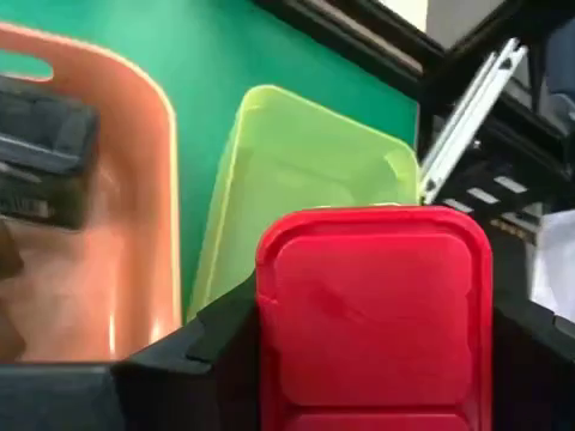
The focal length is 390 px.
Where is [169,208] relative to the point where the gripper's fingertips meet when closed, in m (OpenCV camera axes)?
(-0.070, -0.023, 0.060)

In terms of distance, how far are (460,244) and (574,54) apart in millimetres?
1705

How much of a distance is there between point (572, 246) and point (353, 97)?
1.712 m

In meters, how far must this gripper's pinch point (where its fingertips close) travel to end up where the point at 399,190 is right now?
0.185

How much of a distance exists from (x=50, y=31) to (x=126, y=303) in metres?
0.174

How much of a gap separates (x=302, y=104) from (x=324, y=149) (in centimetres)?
4.8

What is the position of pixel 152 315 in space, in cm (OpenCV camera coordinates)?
(-5.8, 4.3, 17.3)

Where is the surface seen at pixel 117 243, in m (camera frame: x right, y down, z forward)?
(-0.095, 0.016, 0.227)

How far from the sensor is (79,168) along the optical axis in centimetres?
15.6

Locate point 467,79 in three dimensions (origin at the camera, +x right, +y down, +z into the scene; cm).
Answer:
(16.8, -12.7, 34.6)

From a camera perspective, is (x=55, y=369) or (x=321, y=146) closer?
(x=55, y=369)

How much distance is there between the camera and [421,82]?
0.385 meters

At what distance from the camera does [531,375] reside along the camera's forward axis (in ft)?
0.207

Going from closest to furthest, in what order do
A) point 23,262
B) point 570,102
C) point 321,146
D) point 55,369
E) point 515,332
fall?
point 55,369, point 515,332, point 23,262, point 321,146, point 570,102

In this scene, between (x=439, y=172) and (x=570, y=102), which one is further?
(x=570, y=102)

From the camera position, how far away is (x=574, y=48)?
1.323m

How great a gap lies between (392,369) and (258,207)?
0.211m

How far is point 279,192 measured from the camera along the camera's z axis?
28.7 centimetres

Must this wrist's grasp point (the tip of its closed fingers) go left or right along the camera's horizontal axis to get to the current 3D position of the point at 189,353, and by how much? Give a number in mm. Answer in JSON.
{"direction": "left", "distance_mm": 36}

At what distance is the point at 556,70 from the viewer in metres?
1.318

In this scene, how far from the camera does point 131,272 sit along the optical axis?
0.222m

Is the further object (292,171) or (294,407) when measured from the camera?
(292,171)

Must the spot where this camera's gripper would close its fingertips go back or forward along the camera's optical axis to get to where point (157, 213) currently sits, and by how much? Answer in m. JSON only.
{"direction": "forward", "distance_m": 0.076}

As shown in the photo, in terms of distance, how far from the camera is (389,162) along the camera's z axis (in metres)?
0.279

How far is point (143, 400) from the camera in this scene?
42 millimetres

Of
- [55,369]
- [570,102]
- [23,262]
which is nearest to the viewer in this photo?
[55,369]
